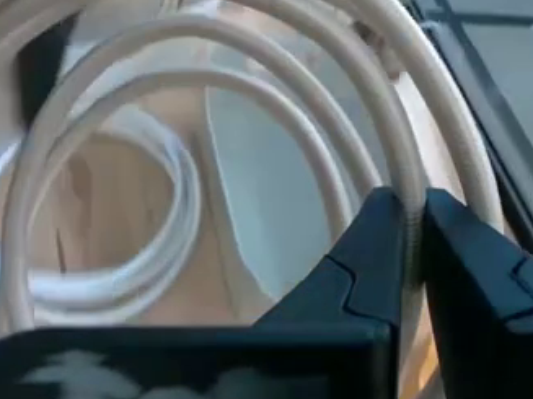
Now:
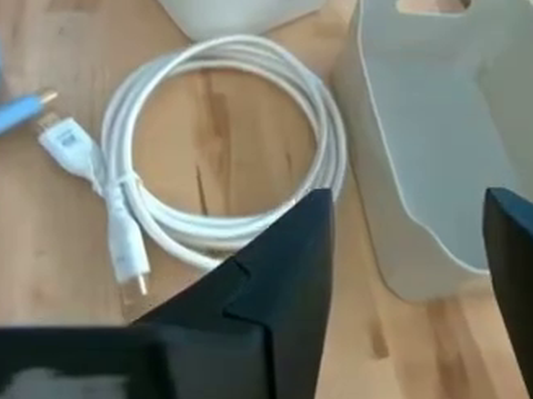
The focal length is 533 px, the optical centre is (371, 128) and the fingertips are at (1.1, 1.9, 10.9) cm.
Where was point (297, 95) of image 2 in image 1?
[155, 152]
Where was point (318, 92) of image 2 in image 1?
[174, 148]
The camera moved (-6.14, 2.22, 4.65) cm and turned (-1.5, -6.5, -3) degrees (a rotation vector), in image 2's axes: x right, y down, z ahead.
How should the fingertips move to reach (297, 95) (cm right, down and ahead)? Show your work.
Same point in image 1: (155, 152)
Lens distortion: small
Without the rotation = (155, 152) rotated by (1.5, 6.5, 3) degrees = (222, 128)
Parallax in x = 222 − 297 = -75 px
Pixels from centre = 222 − 371 = -149 px
Depth = (focal length × move right − pixels from centre × move ahead) / parallax = (533 × (-6.14) − (-149) × 4.65) / (-75) = (-3272.62 − (-692.85)) / (-75) = -2579.77 / (-75) = 34.4 cm
Right of the camera = (x − centre x) × depth / focal length = (297 − 371) × 34.4 / 533 = -4.8 cm
Down from the camera = (y − centre y) × depth / focal length = (95 − 128) × 34.4 / 533 = -2.1 cm
Offset = (right, down, depth) − fingertips = (-4.8, -2.1, 34.4) − (1.1, 1.9, 10.9) = (-5.9, -4.0, 23.5) cm
Between the fingers? no
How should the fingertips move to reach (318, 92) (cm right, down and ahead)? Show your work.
Same point in image 1: (174, 148)
Lens distortion: small
Without the rotation = (174, 148) rotated by (1.5, 6.5, 3) degrees = (240, 125)
Parallax in x = 240 − 318 = -78 px
Pixels from centre = 240 − 371 = -131 px
Depth = (focal length × move right − pixels from centre × move ahead) / parallax = (533 × (-6.14) − (-131) × 4.65) / (-78) = (-3272.62 − (-609.15)) / (-78) = -2663.47 / (-78) = 34.1 cm
Right of the camera = (x − centre x) × depth / focal length = (318 − 371) × 34.1 / 533 = -3.4 cm
Down from the camera = (y − centre y) × depth / focal length = (92 − 128) × 34.1 / 533 = -2.3 cm
Offset = (right, down, depth) − fingertips = (-3.4, -2.3, 34.1) − (1.1, 1.9, 10.9) = (-4.5, -4.2, 23.2) cm
Between the fingers? no
